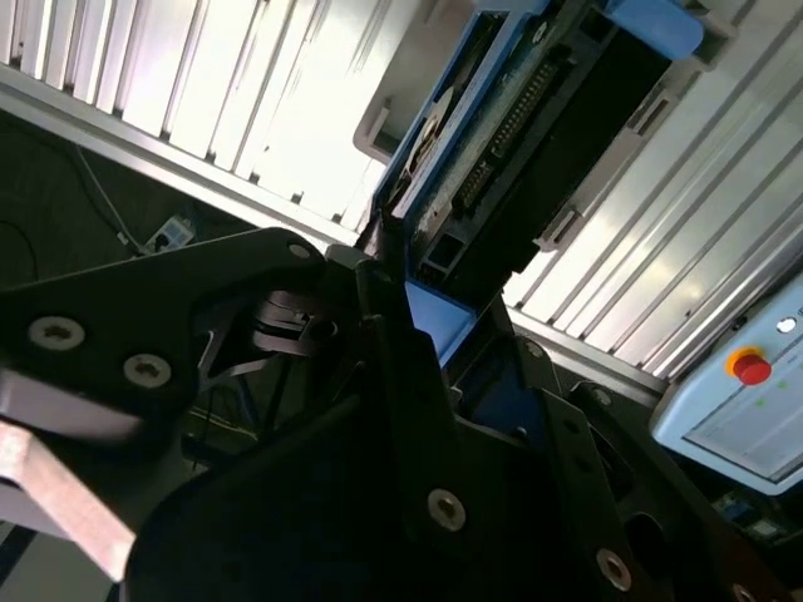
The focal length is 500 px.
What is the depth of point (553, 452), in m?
0.086
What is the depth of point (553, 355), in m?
0.531
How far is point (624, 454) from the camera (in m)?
0.105
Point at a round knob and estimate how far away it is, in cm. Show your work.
Position in the image: (750, 369)
Endpoints: (740, 357), (763, 380)
Size in the image = √((763 − 740)² + (380 − 357)²) = 33 px
Physical size ≈ 2.9 cm
Depth = focal length × physical size ÷ size in the image = 500 × 2.9 ÷ 33 = 43.9 cm
